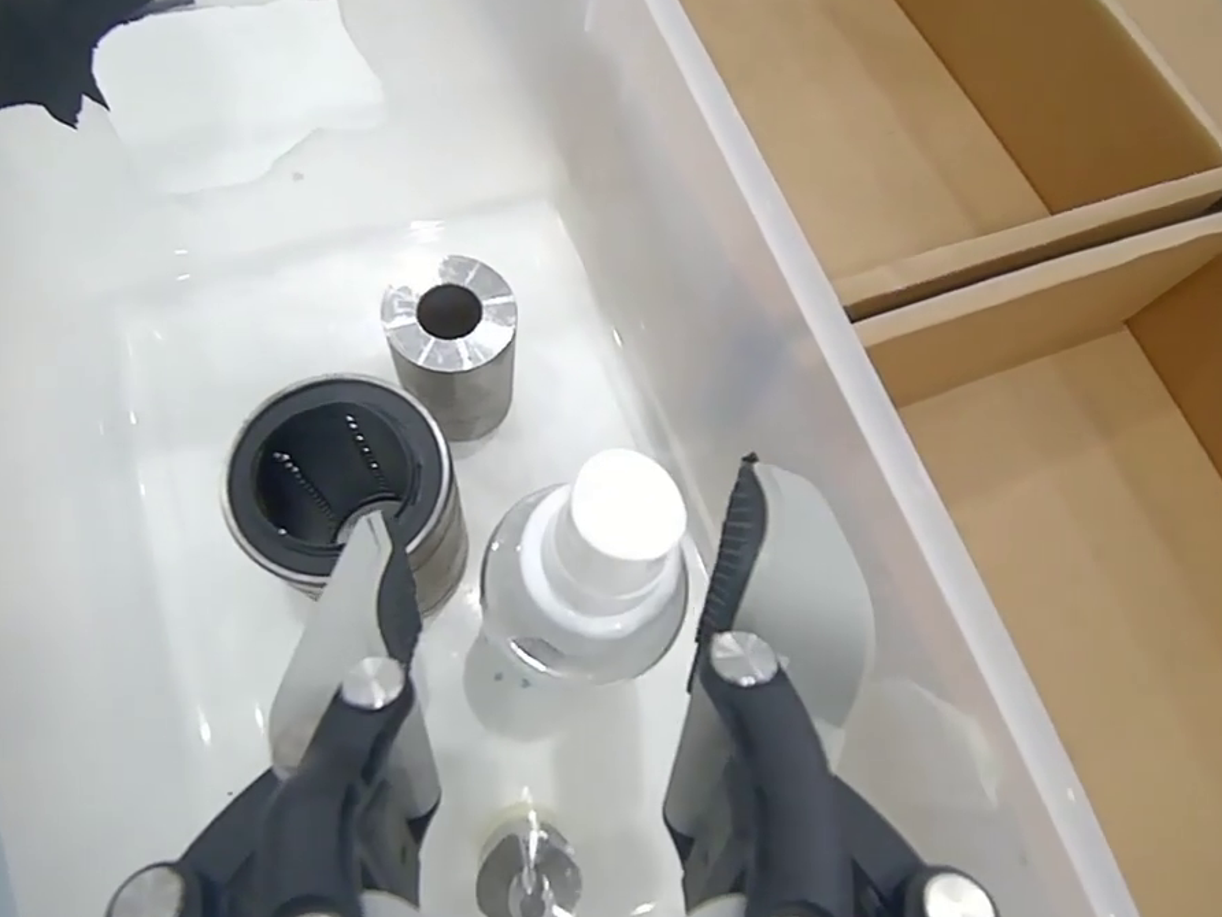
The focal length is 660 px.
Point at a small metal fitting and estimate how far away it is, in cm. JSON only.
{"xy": [529, 882], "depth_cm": 18.6}
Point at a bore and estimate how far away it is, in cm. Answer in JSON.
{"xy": [452, 347], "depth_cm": 18.0}
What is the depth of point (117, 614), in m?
0.192
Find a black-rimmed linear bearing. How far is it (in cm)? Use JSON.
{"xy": [330, 485], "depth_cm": 18.6}
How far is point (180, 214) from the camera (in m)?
0.208
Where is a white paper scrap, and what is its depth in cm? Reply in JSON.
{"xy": [234, 99], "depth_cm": 18.1}
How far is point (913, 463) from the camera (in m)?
0.132
